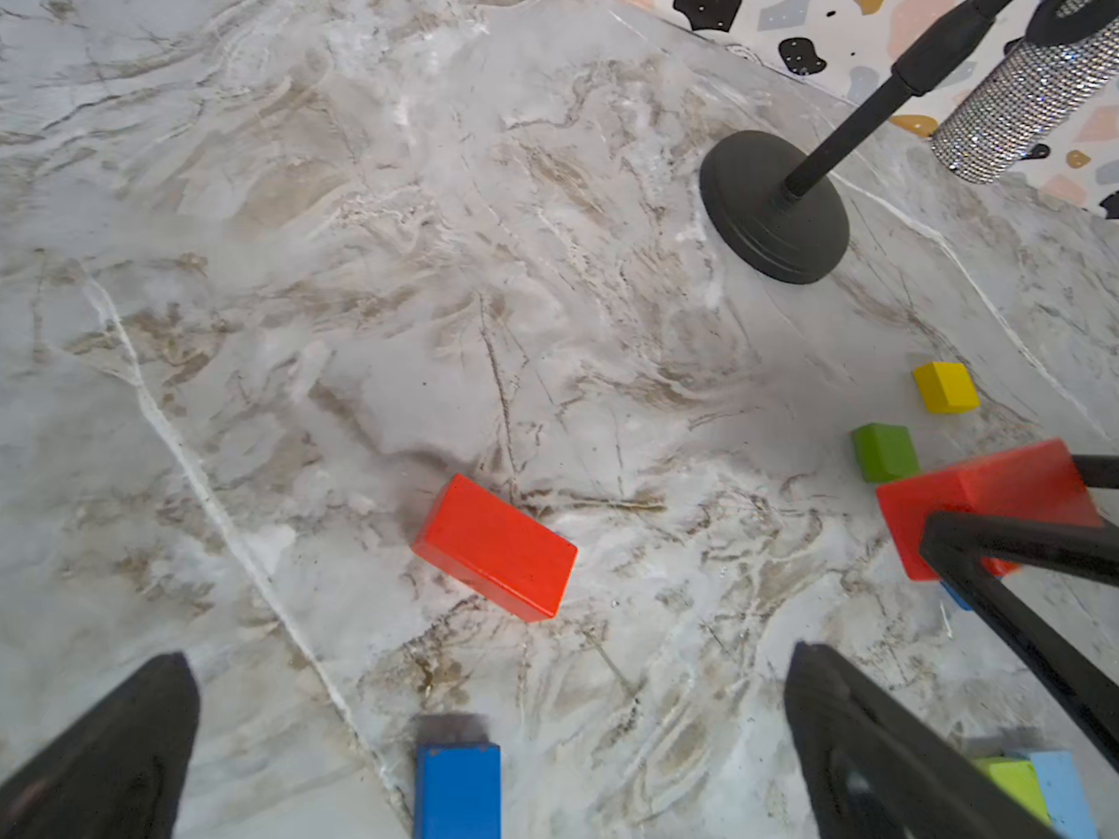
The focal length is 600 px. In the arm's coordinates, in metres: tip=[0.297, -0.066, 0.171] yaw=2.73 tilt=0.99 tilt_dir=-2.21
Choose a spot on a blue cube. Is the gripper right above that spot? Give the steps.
Blue cube: pixel (456, 770)
Spot straight below the gripper: (352, 695)
Gap right in the picture ≈ 0.038 m
Gap up in the picture ≈ -0.023 m
Picture right, in the arm's axes = (cos(yaw), sin(yaw)) = (cos(2.73), sin(2.73)) = (-0.916, 0.400)
Picture up, in the arm's axes = (-sin(yaw), cos(yaw)) = (-0.400, -0.916)
Move = gap right × picture right + gap up × picture up = 0.038 × (-0.916, 0.400) + (-0.023) × (-0.400, -0.916) = (-0.026, 0.036) m
New position = tip + move = (0.297, -0.066) + (-0.026, 0.036) = (0.271, -0.030) m
Distance to move = √((-0.026)² + 0.036²) = 0.044 m
Lined up (within 0.02 m)? 0.044 ≥ 0.02, so no
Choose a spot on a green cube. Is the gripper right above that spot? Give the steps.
Green cube: pixel (888, 456)
Spot straight below the gripper: (352, 695)
Gap right in the picture ≈ 0.295 m
Gap up in the picture ≈ 0.110 m
Picture right, in the arm's axes = (cos(yaw), sin(yaw)) = (cos(2.73), sin(2.73)) = (-0.916, 0.400)
Picture up, in the arm's axes = (-sin(yaw), cos(yaw)) = (-0.400, -0.916)
Move = gap right × picture right + gap up × picture up = 0.295 × (-0.916, 0.400) + 0.110 × (-0.400, -0.916) = (-0.314, 0.017) m
New position = tip + move = (0.297, -0.066) + (-0.314, 0.017) = (-0.017, -0.049) m
Distance to move = √((-0.314)² + 0.017²) = 0.314 m
Lined up (within 0.02 m)? 0.314 ≥ 0.02, so no
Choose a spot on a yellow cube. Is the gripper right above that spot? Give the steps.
Yellow cube: pixel (946, 385)
Spot straight below the gripper: (352, 695)
Gap right in the picture ≈ 0.364 m
Gap up in the picture ≈ 0.161 m
Picture right, in the arm's axes = (cos(yaw), sin(yaw)) = (cos(2.73), sin(2.73)) = (-0.916, 0.400)
Picture up, in the arm's axes = (-sin(yaw), cos(yaw)) = (-0.400, -0.916)
Move = gap right × picture right + gap up × picture up = 0.364 × (-0.916, 0.400) + 0.161 × (-0.400, -0.916) = (-0.398, -0.002) m
New position = tip + move = (0.297, -0.066) + (-0.398, -0.002) = (-0.101, -0.068) m
Distance to move = √((-0.398)² + (-0.002)²) = 0.398 m
Lined up (within 0.02 m)? 0.398 ≥ 0.02, so no
